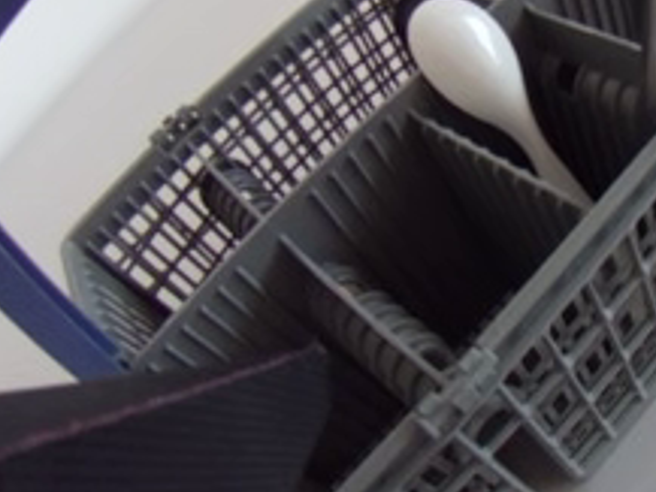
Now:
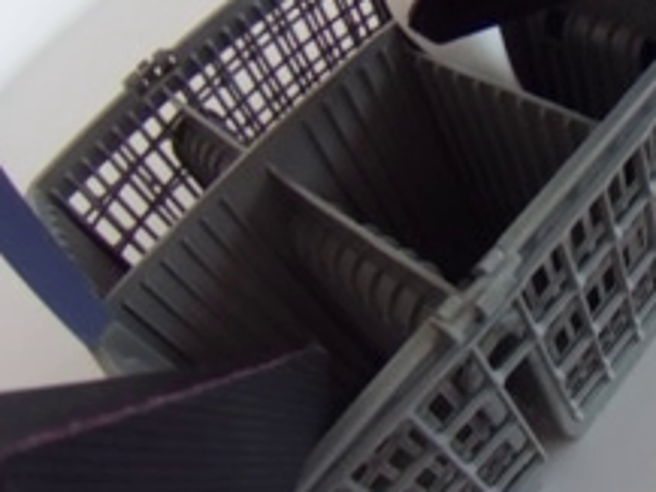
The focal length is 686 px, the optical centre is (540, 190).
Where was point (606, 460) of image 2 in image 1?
[604, 486]
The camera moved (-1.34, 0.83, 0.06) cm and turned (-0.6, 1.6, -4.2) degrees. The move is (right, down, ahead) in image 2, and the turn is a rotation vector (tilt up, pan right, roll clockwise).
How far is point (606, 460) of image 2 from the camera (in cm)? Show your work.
Match in image 1: (604, 486)
Lens distortion: too large to triangulate
Depth ≈ 21.2 cm
